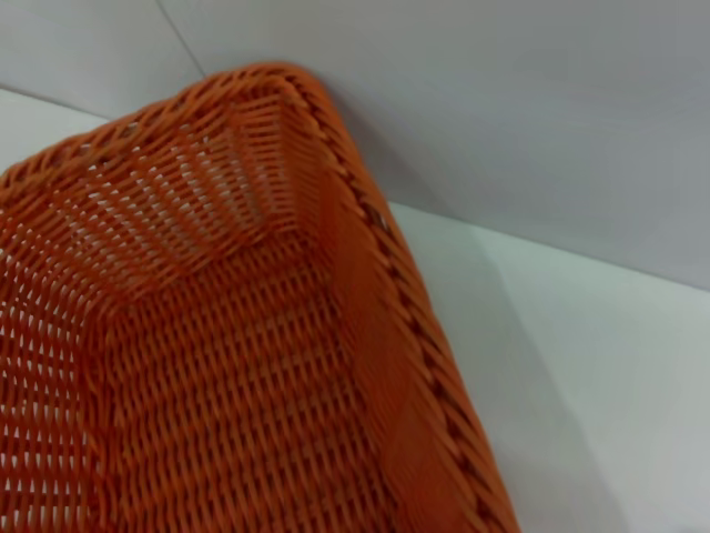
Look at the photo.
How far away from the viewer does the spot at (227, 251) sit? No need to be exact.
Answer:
About 0.37 meters
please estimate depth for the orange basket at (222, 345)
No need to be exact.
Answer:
About 0.34 meters
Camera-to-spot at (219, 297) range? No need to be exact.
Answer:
About 0.36 meters
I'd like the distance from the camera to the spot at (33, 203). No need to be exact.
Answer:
About 0.32 meters
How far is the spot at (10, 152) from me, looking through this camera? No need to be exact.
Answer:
About 0.49 meters
